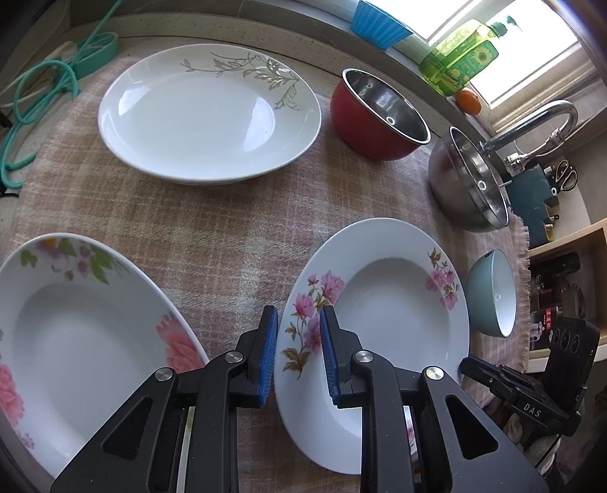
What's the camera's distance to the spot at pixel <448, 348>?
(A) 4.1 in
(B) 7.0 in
(B) 7.0 in

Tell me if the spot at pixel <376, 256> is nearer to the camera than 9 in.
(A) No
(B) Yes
(B) Yes

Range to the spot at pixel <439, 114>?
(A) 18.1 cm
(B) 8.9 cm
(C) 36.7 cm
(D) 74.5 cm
(C) 36.7 cm

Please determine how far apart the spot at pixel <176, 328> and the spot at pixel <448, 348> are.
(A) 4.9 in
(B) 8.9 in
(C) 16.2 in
(B) 8.9 in

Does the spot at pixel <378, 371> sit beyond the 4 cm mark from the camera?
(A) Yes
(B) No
(A) Yes

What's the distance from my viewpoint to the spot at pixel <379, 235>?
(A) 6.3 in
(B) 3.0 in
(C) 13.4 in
(A) 6.3 in

